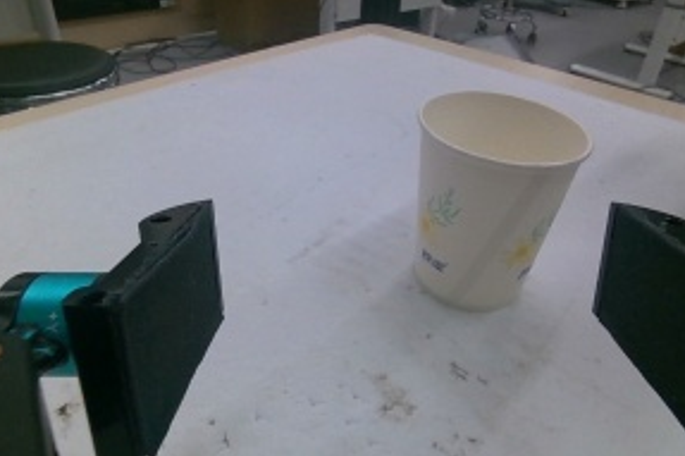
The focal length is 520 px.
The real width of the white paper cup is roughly 0.059 m.
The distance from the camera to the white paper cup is 0.196 m.
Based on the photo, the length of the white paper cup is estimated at 0.096 m.
